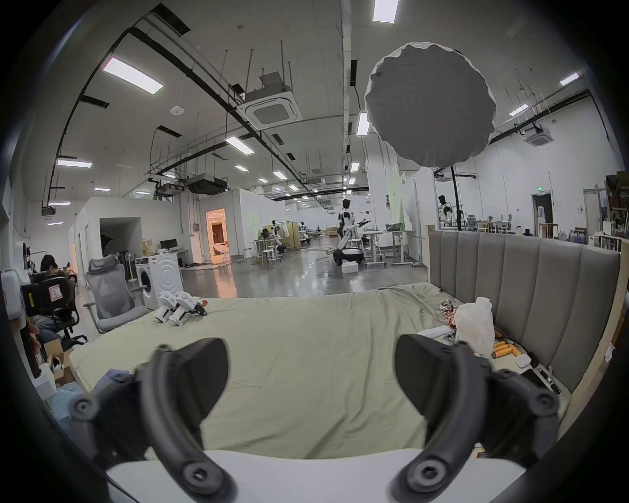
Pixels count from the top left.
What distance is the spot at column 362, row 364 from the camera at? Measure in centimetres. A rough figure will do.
The camera is 50 centimetres from the spot at column 362, row 364.
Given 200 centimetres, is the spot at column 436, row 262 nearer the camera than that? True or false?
True.
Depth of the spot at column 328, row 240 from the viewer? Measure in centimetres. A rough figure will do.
Approximately 714 centimetres.
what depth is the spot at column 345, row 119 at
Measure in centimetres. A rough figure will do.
458 centimetres, roughly.
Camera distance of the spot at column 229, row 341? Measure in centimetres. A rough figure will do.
Maybe 70 centimetres.
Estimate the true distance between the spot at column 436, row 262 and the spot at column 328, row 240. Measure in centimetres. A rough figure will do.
621 centimetres
